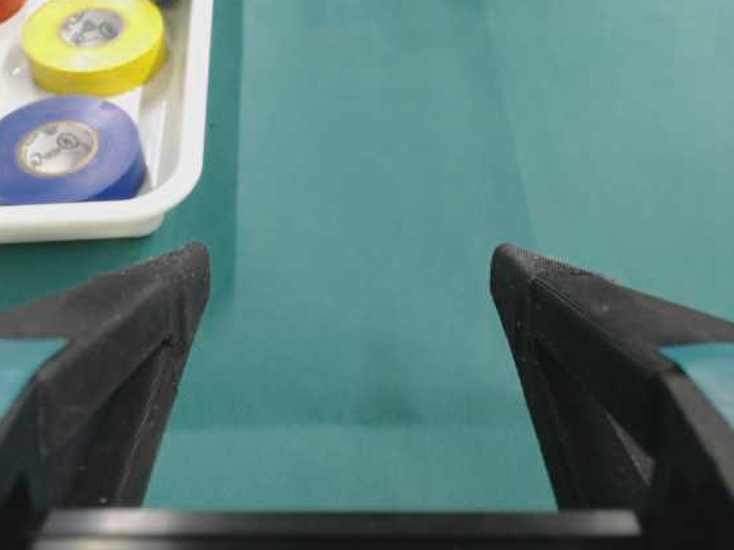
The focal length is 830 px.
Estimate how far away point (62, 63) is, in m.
0.430
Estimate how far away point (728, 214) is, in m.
0.387
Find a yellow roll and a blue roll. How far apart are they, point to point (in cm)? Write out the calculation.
Yellow roll: at (93, 42), depth ≈ 45.0 cm
Blue roll: at (64, 149), depth ≈ 41.4 cm
Offset in the image plane ≈ 6.2 cm
Depth offset = 45.0 - 41.4 = 3.6 cm
Distance = √(offset in the image plane² + depth offset²) = √(6.2² + 3.6²) = 7.2 cm
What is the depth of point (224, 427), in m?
0.316
